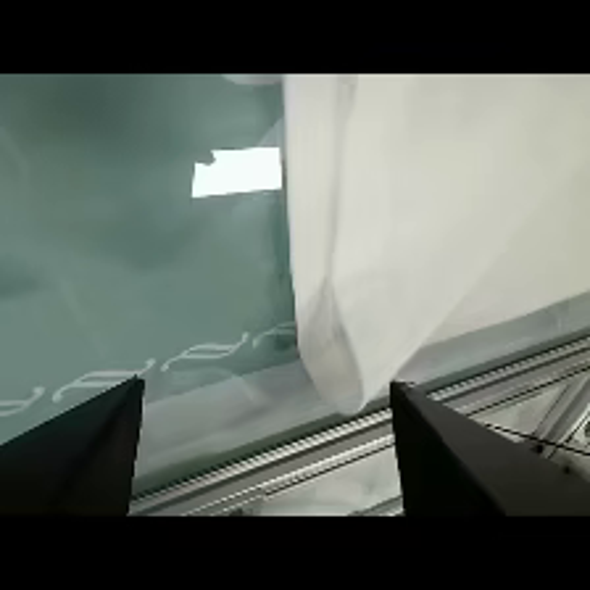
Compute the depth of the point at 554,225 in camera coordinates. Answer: 11.5 in
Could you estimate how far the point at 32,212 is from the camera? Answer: 6.1 in
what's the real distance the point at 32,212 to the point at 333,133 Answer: 3.4 in
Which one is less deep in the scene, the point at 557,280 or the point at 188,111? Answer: The point at 188,111
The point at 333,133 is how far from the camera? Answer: 7.3 in
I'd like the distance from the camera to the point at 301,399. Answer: 11.0 in
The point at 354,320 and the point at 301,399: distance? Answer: 1.8 in
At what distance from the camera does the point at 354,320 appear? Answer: 10.2 in
